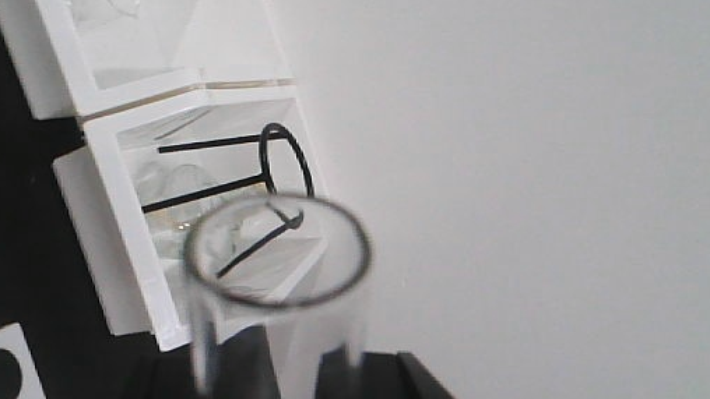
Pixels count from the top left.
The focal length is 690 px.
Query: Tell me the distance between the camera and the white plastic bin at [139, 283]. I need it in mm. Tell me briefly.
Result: Around 412 mm.
